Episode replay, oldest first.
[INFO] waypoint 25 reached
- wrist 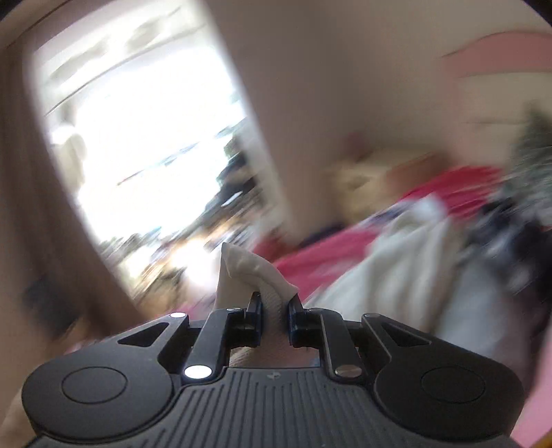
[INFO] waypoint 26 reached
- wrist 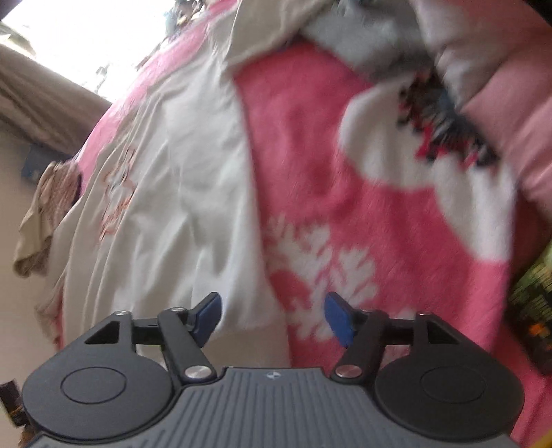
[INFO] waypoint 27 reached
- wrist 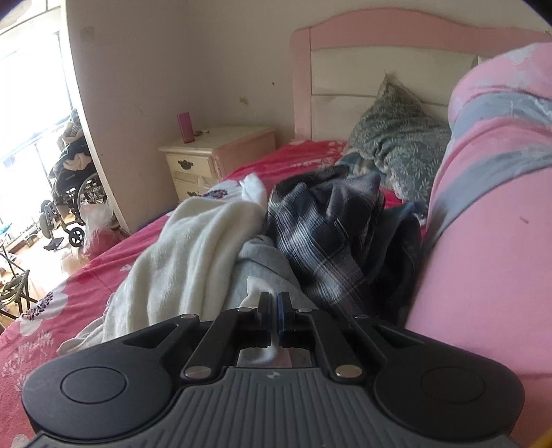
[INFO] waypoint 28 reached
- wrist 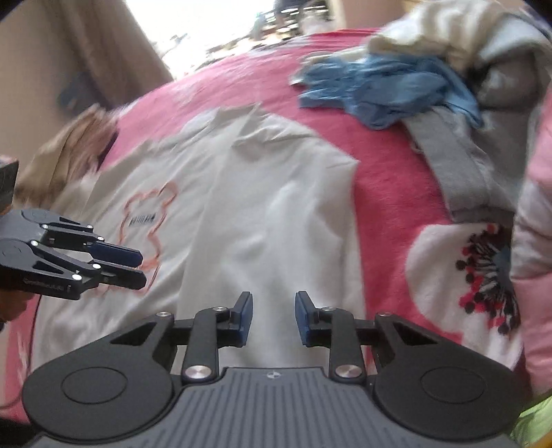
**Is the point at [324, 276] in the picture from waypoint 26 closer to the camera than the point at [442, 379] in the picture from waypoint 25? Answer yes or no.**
no

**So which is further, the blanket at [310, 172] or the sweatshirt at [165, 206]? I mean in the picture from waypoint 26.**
the sweatshirt

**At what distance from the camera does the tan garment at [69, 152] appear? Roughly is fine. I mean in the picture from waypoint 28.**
0.4m

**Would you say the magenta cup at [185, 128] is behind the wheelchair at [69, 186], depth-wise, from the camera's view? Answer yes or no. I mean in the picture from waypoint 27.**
no

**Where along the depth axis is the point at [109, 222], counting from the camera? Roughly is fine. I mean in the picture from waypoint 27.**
1.3m

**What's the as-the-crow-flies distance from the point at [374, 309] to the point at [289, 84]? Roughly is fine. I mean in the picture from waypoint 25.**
1.5m

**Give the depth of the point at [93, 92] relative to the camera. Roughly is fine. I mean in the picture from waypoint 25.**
2.2m

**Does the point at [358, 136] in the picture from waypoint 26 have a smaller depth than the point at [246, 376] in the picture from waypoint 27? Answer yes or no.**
no

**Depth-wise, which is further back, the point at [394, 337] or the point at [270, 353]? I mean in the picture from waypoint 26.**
the point at [270, 353]

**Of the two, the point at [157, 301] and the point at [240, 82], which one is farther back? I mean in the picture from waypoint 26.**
the point at [240, 82]

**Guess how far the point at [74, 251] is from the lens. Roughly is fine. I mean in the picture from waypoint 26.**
0.4m

